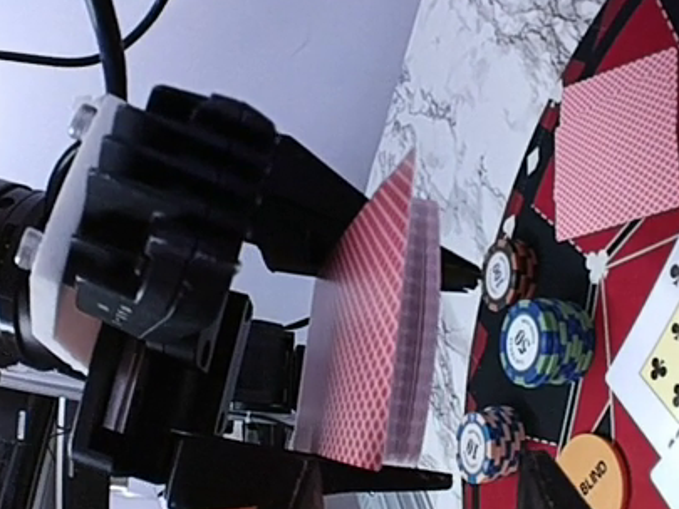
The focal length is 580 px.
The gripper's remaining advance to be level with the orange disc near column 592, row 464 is 8.8 cm.
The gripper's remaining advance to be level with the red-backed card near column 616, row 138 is 18.2 cm.
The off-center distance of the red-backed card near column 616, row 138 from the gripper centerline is 9.5 cm to the right.
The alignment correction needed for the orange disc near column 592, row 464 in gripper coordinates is 7.8 cm to the right and 12.0 cm down.
